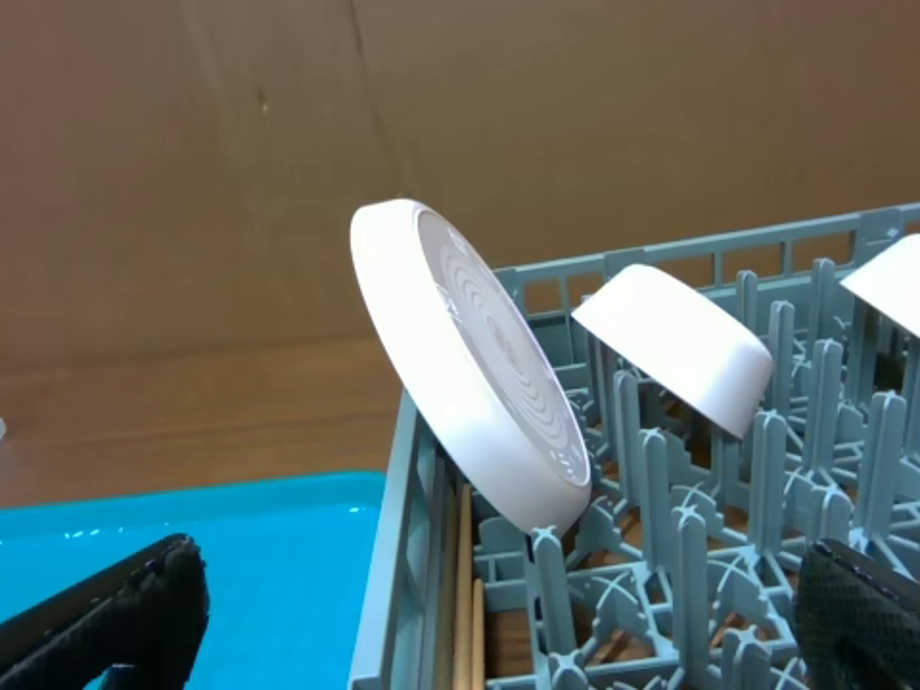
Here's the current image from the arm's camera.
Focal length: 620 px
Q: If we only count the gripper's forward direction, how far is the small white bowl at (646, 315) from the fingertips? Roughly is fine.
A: 0.22 m
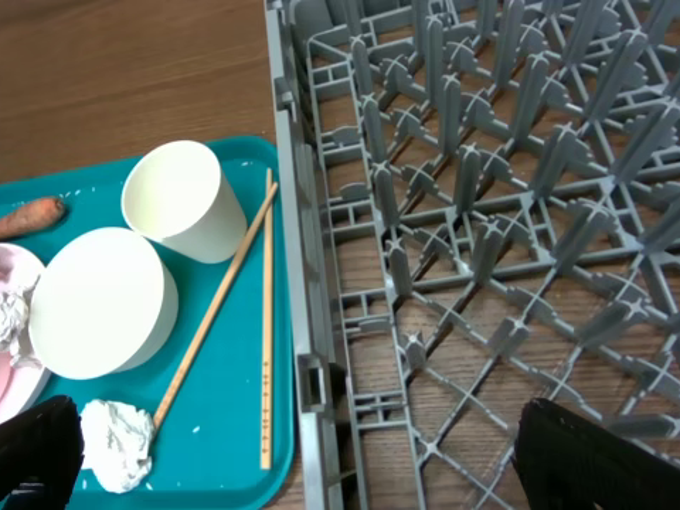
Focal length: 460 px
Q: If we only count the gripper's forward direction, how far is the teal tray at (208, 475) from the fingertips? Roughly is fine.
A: 0.16 m
